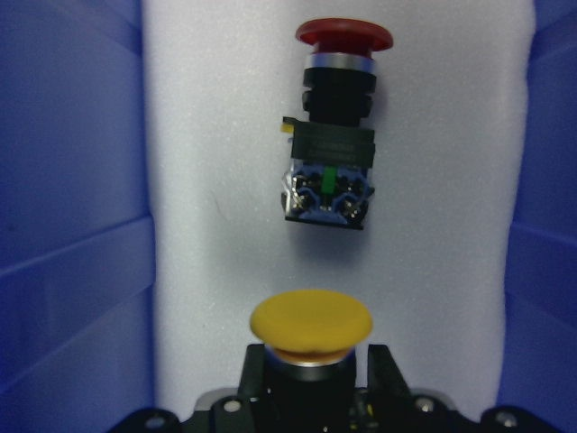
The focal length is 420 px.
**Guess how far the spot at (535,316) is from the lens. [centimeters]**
About 17.6 cm

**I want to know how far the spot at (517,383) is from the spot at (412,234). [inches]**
About 3.2 in

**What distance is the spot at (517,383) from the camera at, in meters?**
About 0.191 m

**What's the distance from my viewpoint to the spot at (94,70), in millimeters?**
About 150 mm

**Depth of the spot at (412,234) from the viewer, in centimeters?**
About 19.8 cm

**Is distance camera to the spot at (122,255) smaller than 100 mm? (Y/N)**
N

